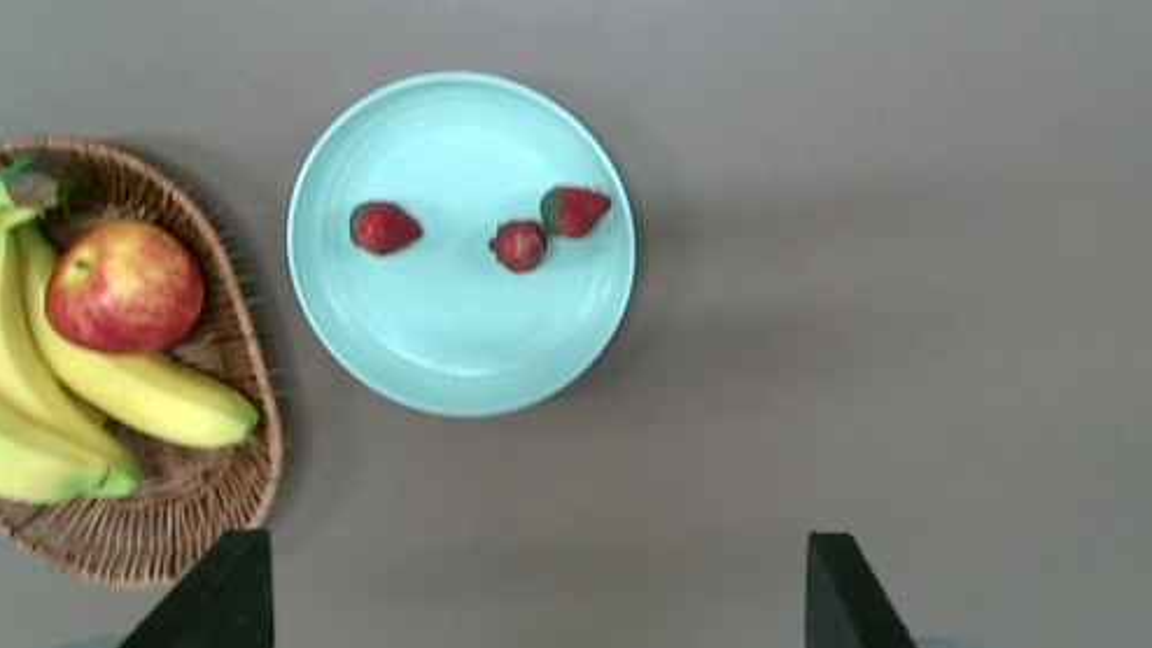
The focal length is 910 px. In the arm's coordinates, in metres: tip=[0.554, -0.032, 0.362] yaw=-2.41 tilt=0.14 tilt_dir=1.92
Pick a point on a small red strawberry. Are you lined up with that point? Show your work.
Small red strawberry: at (516, 245)
Spot straight below the gripper: (613, 187)
Offset right in the picture: about -0.053 m
Offset up in the picture: about -0.029 m
Picture right, in the arm's axes = (cos(yaw), sin(yaw)) = (cos(-2.41), sin(-2.41)) = (-0.744, -0.668)
Picture up, in the arm's axes = (-sin(yaw), cos(yaw)) = (0.668, -0.744)
Move = offset right * picture right + offset up * picture up = -0.053 * (-0.744, -0.668) + (-0.029) * (0.668, -0.744) = (0.020, 0.057) m
Target = tip + move = (0.554, -0.032) + (0.020, 0.057) = (0.574, 0.025) m
Length of the move = sqrt(0.020^2 + 0.057^2) = 0.060 m
Lined up (within 0.02 m)? 0.060 >= 0.02, so no
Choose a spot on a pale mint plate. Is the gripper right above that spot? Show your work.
Pale mint plate: at (434, 327)
Spot straight below the gripper: (613, 187)
Offset right in the picture: about -0.108 m
Offset up in the picture: about -0.086 m
Picture right, in the arm's axes = (cos(yaw), sin(yaw)) = (cos(-2.41), sin(-2.41)) = (-0.744, -0.668)
Picture up, in the arm's axes = (-sin(yaw), cos(yaw)) = (0.668, -0.744)
Move = offset right * picture right + offset up * picture up = -0.108 * (-0.744, -0.668) + (-0.086) * (0.668, -0.744) = (0.023, 0.136) m
Target = tip + move = (0.554, -0.032) + (0.023, 0.136) = (0.577, 0.104) m
Length of the move = sqrt(0.023^2 + 0.136^2) = 0.138 m
Lined up (within 0.02 m)? 0.138 >= 0.02, so no
